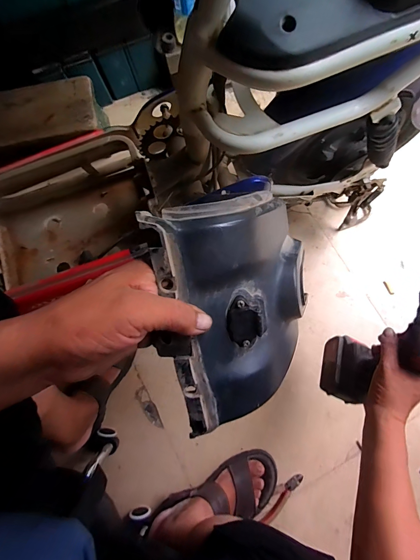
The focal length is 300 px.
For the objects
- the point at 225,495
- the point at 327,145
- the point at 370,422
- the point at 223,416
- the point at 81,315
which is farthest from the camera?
the point at 225,495

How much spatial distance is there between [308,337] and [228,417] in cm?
53.2

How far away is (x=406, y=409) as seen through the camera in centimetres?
41.9

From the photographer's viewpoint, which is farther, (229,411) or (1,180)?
(1,180)

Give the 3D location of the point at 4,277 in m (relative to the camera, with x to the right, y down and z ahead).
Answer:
(-0.417, -0.007, 0.639)

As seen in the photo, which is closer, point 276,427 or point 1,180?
point 1,180

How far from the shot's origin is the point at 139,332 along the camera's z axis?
21.0 cm

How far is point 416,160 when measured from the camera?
0.849m

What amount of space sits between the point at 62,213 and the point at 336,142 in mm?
586

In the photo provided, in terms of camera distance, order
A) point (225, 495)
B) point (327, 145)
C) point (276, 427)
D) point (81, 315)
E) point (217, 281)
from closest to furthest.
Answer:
point (81, 315)
point (217, 281)
point (327, 145)
point (225, 495)
point (276, 427)

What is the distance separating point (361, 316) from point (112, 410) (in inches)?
25.98

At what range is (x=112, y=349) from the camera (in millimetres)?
207

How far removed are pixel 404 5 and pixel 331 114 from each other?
116mm

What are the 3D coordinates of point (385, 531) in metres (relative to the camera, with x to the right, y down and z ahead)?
(0.212, 0.301, 0.362)

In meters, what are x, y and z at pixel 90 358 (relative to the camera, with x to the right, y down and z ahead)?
(-0.079, 0.052, 0.207)

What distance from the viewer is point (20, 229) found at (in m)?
0.677

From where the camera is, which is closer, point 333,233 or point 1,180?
point 1,180

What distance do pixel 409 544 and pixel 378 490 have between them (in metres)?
0.053

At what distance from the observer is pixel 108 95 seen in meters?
0.898

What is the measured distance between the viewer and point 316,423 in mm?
723

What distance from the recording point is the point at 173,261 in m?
0.234

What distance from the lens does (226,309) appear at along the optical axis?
0.260m

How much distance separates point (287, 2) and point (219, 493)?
2.581ft
